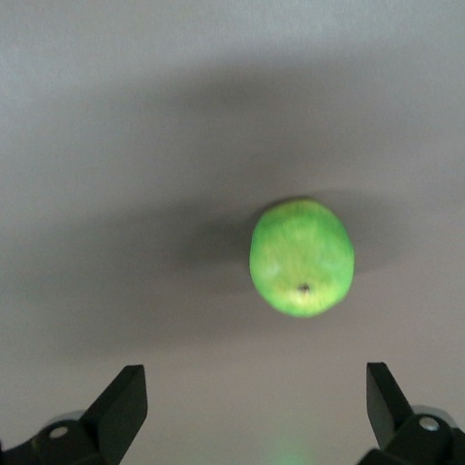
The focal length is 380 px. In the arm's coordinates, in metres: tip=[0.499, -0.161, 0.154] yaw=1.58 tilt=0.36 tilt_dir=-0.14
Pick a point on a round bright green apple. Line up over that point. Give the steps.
Round bright green apple: at (301, 259)
Where the gripper would land: (271, 255)
Gap right in the image ≈ 0.020 m
Gap up in the image ≈ -0.001 m
Image right, in the arm's axes = (cos(yaw), sin(yaw)) = (cos(1.58), sin(1.58)) = (-0.009, 1.000)
Image up, in the arm's axes = (-sin(yaw), cos(yaw)) = (-1.000, -0.009)
Move = gap right · image right + gap up · image up = 0.020 · (-0.009, 1.000) + (-0.001) · (-1.000, -0.009) = (0.001, 0.020) m
Target = tip + move = (0.499, -0.161) + (0.001, 0.020) = (0.500, -0.141) m
Length of the move = √(0.001² + 0.020²) = 0.02002 m
Lined up before the move (within 0.02 m)? 0.02002 ≥ 0.02, so no
